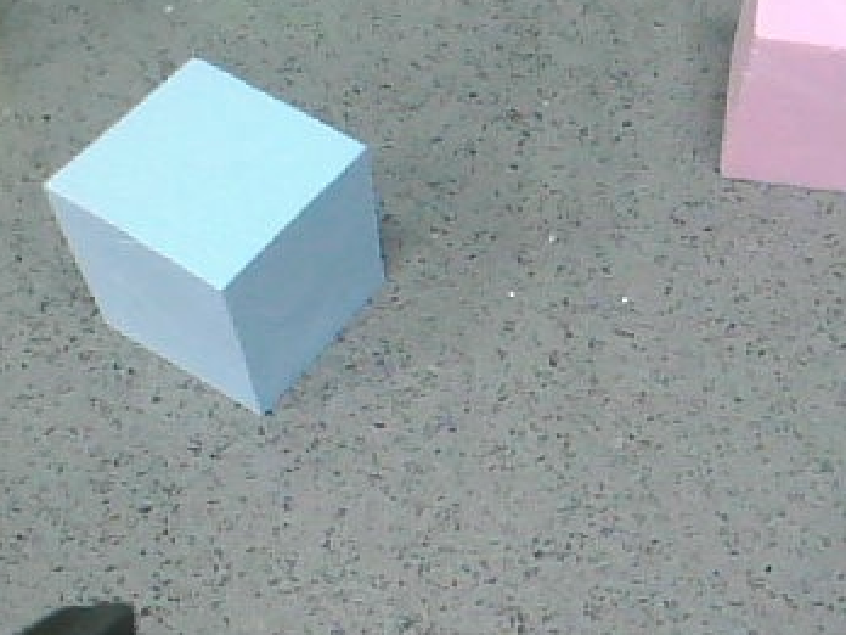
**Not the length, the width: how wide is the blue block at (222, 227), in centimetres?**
8.1

